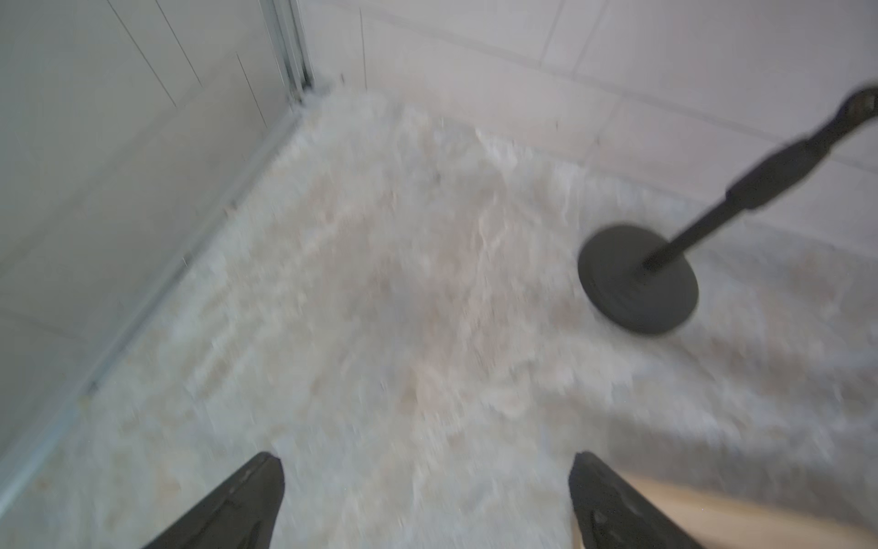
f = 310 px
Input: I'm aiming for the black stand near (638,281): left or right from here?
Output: Confirmed: right.
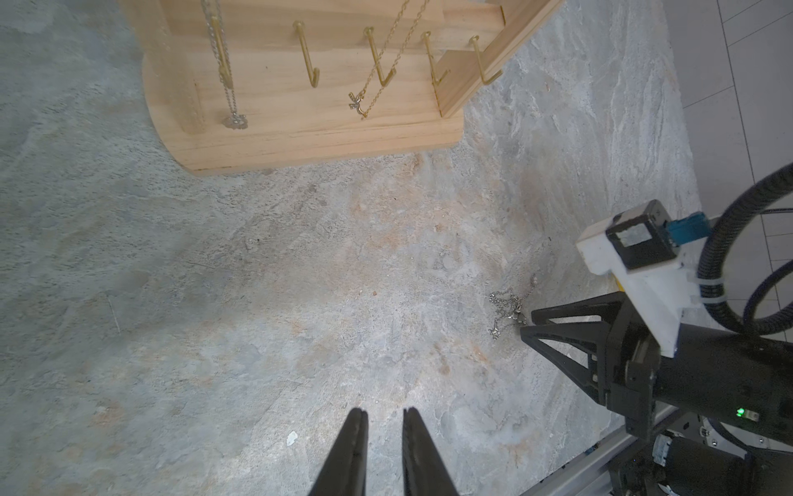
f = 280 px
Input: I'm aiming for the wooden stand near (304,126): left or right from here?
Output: Confirmed: left.
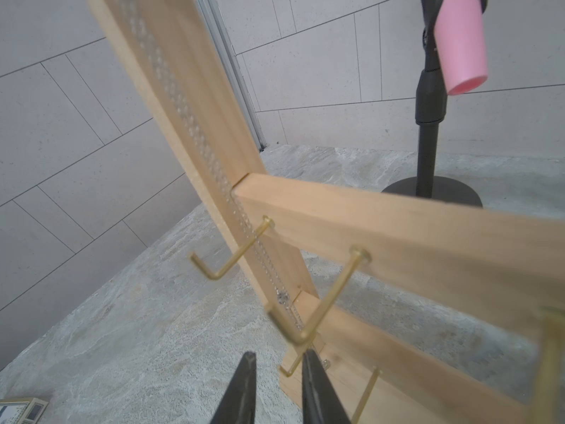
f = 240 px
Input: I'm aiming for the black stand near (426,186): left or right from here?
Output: Confirmed: right.
